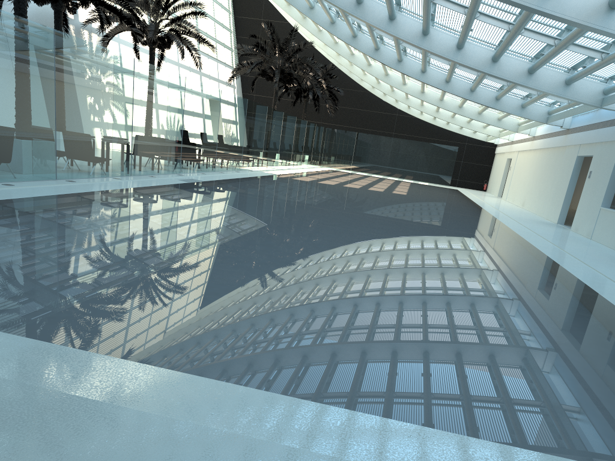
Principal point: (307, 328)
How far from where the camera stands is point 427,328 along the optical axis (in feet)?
15.4

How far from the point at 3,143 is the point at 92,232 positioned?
3.85m

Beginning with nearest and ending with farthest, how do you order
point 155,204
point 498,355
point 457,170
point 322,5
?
1. point 498,355
2. point 155,204
3. point 322,5
4. point 457,170

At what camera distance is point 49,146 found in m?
9.89

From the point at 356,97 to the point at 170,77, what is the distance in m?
26.4

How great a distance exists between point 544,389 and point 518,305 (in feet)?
8.19

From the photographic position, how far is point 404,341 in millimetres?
4278

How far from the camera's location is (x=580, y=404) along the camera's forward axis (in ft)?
11.7

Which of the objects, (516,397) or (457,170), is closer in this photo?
(516,397)

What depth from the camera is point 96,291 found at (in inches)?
172

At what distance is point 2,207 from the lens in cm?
715

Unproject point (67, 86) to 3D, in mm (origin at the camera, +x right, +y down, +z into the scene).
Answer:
(-4603, -4640, 10045)

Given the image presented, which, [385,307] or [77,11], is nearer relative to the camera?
[385,307]

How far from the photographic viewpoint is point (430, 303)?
18.2ft

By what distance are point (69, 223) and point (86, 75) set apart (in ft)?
17.9

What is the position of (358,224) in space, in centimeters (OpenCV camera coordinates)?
(106, -215, 1084)

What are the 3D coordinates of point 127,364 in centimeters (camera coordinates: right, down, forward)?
(-108, 22, 314)

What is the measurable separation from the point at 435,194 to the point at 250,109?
33.4ft

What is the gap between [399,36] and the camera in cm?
1369

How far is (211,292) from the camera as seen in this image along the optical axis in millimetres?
4807

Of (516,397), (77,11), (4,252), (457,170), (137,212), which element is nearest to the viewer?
(516,397)

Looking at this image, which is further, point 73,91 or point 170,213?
point 73,91

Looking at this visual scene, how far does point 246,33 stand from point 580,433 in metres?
41.1
